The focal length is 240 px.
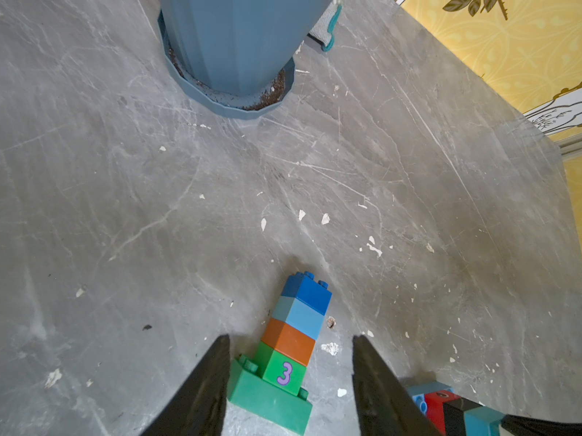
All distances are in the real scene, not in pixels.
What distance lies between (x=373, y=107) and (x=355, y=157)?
0.089 m

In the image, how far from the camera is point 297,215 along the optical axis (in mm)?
248

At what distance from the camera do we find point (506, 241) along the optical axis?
421 mm

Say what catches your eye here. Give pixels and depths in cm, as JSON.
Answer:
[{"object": "green square brick", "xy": [283, 371], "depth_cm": 18.0}]

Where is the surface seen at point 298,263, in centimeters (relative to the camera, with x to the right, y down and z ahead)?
(0.7, 4.1, 23.8)

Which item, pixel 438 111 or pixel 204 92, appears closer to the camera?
pixel 204 92

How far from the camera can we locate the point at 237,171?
9.00 inches

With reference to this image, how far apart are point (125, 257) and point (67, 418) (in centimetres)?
9.3

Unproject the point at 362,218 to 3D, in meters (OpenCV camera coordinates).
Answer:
(0.084, 0.000, 0.286)

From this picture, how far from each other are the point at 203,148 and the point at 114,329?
14.7 cm

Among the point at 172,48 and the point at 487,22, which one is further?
the point at 487,22

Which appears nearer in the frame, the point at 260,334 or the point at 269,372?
the point at 269,372

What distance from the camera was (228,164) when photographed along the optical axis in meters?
0.226

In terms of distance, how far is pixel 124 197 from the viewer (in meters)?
0.184

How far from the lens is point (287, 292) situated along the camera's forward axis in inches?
8.48

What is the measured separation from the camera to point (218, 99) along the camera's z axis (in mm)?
230

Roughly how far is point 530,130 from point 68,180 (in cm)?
85.7

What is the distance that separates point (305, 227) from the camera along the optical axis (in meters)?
0.250
